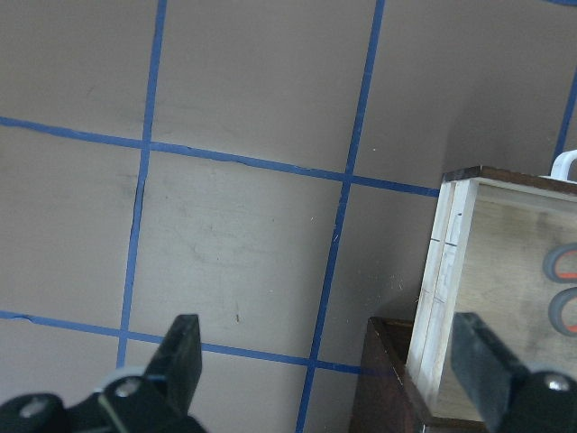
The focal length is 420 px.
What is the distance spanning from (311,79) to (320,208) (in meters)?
0.149

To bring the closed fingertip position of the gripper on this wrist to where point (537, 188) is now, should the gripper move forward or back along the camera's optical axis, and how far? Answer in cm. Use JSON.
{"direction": "forward", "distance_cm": 16.7}

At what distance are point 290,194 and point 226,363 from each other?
8.98 inches

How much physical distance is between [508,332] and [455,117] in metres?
0.243

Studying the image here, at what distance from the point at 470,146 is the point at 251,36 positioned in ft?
0.927

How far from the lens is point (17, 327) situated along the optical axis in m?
0.522

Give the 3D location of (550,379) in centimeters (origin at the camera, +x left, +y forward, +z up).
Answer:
(-6.0, 9.9, -3.9)

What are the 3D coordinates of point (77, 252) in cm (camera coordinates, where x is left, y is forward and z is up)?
(26.4, 50.8, -4.4)

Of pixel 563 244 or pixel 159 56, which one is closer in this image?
pixel 563 244

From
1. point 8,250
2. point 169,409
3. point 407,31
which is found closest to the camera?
point 169,409

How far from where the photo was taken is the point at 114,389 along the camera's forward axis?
9.7cm

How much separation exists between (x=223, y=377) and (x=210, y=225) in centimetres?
19.5

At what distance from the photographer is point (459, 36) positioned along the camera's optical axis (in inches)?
18.74

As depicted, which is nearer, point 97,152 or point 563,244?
point 563,244

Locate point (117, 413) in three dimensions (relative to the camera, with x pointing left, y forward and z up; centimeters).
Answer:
(3.8, 9.0, -4.2)

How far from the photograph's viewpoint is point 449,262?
0.348m

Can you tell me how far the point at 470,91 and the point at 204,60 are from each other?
0.306 meters

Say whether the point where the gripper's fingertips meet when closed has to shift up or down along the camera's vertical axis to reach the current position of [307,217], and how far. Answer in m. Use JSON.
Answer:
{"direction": "up", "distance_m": 0.036}

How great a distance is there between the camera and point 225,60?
1.565ft

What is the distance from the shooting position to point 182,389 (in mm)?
122

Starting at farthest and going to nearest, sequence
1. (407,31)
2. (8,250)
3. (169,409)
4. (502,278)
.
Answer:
(8,250)
(407,31)
(502,278)
(169,409)

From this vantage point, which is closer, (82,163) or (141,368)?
(82,163)

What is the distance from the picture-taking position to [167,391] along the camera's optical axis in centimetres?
10.9

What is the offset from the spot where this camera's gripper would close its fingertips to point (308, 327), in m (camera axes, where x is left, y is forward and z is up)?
(-0.005, 0.366, -0.100)

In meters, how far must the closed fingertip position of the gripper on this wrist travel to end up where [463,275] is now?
0.278

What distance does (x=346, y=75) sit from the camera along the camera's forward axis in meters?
0.481

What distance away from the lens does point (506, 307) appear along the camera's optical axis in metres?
0.399
